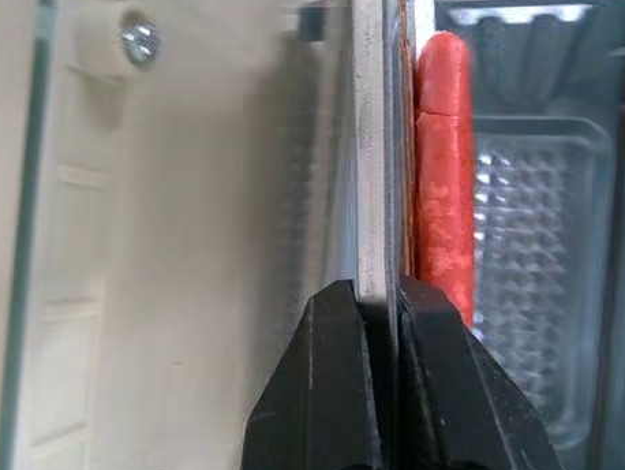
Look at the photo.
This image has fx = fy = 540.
1. Where along the depth axis is the surface at <380, 189>, counting from the camera? (in inches)
Around 3 in.
2. Where along the depth axis is the surface at <416, 94>, counting from the camera? (in inches)
Around 5 in.
3. Where along the depth axis is the surface at <422, 55>, counting from the camera? (in inches)
Around 5 in.
4. Where along the depth axis is the surface at <440, 347>, counting from the camera? (in inches)
Around 3 in.
